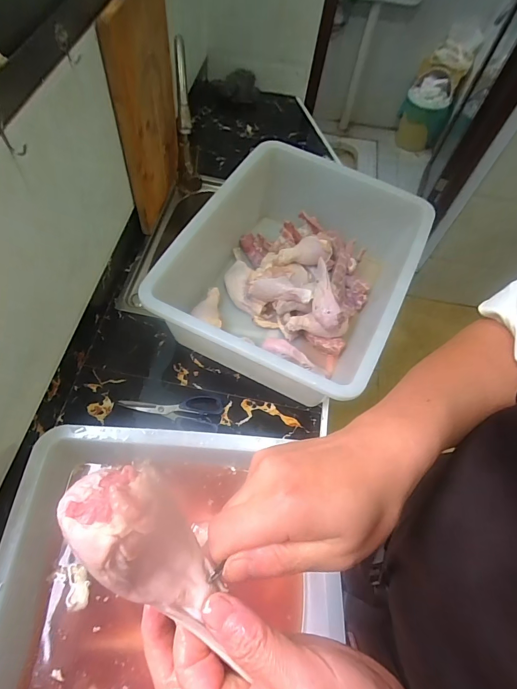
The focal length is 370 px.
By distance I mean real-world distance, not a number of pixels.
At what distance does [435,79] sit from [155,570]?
180.1 centimetres

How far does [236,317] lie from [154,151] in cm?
38.7

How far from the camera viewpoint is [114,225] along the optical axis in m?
0.697

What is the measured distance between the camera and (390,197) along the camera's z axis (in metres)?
0.782

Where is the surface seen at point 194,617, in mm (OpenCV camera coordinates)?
(-33, 138, 165)

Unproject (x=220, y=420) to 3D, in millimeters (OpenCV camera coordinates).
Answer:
(-70, 139, 628)

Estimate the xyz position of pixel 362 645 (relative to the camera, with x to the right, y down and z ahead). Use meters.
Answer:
(0.095, 0.277, 0.309)

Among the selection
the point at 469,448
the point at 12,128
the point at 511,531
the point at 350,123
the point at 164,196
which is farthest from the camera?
the point at 350,123

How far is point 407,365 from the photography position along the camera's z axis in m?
1.492

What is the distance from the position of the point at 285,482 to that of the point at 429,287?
1.632 m

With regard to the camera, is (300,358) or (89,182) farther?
(300,358)

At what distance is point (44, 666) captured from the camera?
13.82 inches

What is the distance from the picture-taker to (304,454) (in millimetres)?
211

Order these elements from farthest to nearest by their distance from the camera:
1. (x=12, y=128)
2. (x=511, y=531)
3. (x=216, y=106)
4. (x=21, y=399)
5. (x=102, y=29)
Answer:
(x=216, y=106), (x=102, y=29), (x=21, y=399), (x=12, y=128), (x=511, y=531)

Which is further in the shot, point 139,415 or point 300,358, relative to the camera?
point 300,358

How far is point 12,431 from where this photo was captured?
0.463 meters

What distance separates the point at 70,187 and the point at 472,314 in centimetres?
166.2

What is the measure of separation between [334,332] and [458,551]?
492 mm

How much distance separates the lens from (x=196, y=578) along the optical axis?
174 millimetres

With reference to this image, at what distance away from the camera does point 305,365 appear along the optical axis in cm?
67.5

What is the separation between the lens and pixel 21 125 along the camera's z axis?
0.413 meters

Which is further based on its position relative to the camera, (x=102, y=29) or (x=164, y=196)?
(x=164, y=196)

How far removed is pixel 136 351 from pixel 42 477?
31.4 cm
